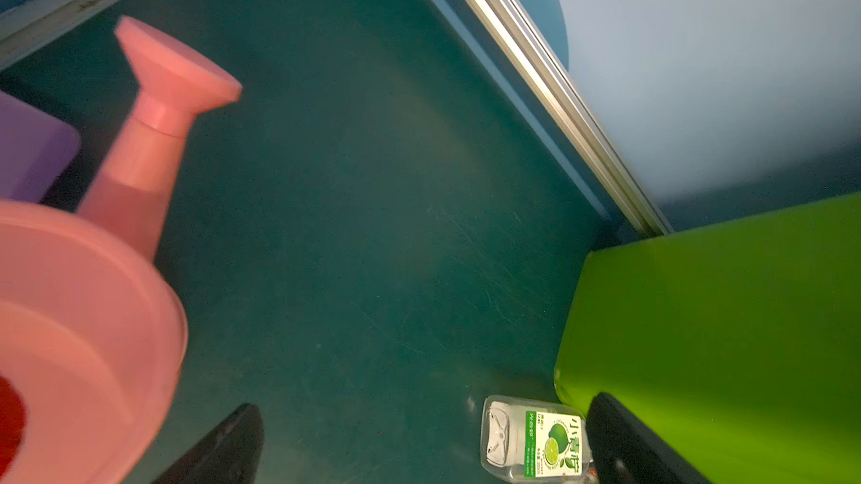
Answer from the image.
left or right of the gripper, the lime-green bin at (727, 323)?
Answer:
I'm going with right.
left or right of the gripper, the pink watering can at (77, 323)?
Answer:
I'm going with left.
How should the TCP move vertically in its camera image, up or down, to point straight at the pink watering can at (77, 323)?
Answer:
Up, in the camera frame.
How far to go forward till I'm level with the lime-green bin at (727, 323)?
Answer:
Still 16.2 centimetres.
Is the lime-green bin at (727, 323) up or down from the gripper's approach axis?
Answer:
Go down.
